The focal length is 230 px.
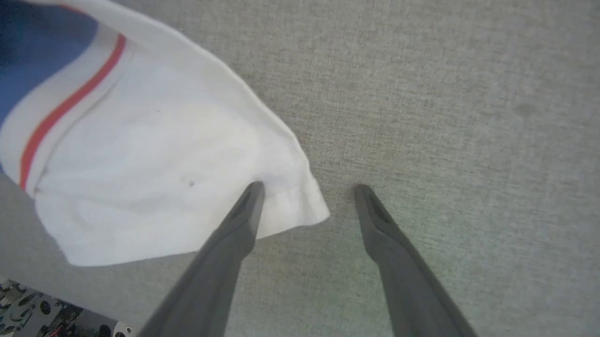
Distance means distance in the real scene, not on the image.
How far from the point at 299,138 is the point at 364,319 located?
87mm

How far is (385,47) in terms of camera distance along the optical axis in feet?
0.292

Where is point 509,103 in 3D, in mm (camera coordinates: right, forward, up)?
(80, 86, 24)

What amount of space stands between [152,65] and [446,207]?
0.447 ft

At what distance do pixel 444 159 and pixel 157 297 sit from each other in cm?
14.7

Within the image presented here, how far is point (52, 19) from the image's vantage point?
0.305 ft

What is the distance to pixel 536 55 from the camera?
84 mm

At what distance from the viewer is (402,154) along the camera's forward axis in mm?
91

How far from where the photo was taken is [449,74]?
87 millimetres

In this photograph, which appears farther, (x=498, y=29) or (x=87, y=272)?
(x=87, y=272)

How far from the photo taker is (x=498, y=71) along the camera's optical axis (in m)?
0.086

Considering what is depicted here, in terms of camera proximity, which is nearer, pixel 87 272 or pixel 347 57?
pixel 347 57

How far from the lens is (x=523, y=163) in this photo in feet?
0.283

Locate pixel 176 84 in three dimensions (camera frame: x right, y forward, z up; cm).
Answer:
(-5.2, 9.8, 3.5)

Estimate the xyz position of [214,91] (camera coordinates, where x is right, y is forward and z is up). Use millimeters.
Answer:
(-35, 97, 32)

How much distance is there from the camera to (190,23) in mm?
95

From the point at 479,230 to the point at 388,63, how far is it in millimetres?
75

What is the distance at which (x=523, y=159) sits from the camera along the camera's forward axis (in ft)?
0.283

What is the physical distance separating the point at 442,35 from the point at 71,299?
221mm

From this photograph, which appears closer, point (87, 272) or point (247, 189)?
point (247, 189)
